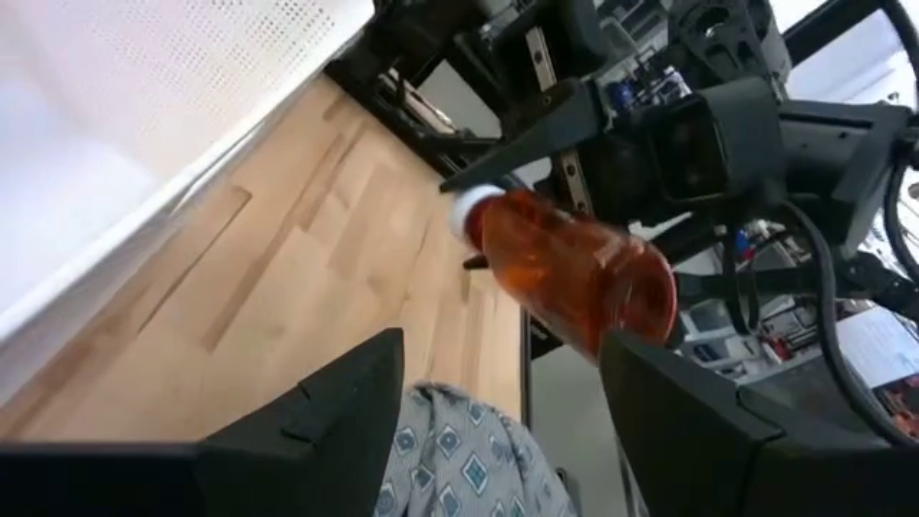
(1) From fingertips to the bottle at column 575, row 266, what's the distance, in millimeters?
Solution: ~33 mm
